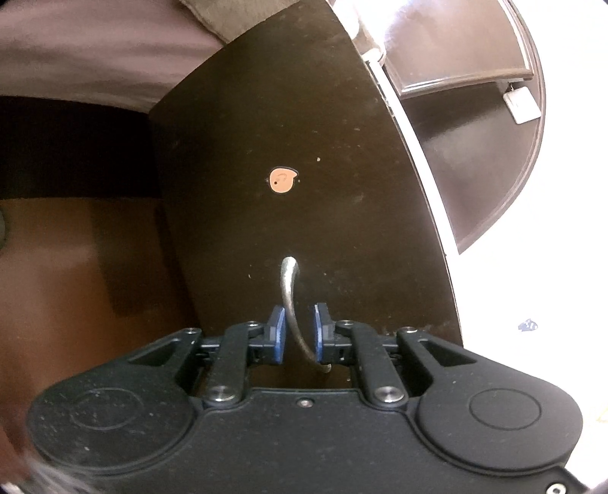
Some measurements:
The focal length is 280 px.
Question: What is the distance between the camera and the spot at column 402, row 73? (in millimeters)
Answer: About 395 mm from the camera.

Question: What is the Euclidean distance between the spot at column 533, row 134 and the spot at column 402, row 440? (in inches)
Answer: It's about 27.1 in.

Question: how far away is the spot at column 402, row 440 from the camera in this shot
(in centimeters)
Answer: Maybe 4.2 cm.

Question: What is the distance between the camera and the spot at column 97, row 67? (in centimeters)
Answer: It's 15.4 cm away.

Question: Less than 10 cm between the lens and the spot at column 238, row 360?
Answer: yes

